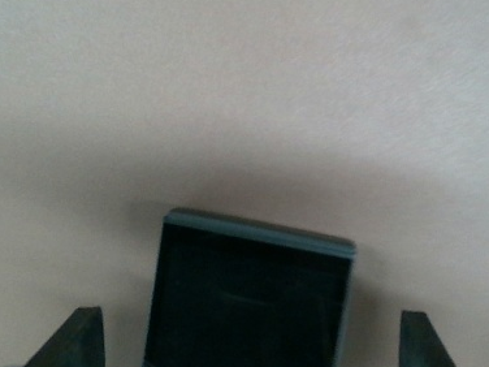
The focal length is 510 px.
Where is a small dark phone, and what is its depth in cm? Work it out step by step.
Location: (250, 293)
Endpoints: (150, 320), (337, 351)
Apparent span = √((337 − 150)² + (351 − 320)²) = 190 px
Real span ≈ 6.8 cm
Distance = focal length × real span ÷ apparent span = 510 × 6.8 ÷ 190 = 18.3 cm
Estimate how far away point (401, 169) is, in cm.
19.3
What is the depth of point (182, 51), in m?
0.204
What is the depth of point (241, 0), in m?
0.201
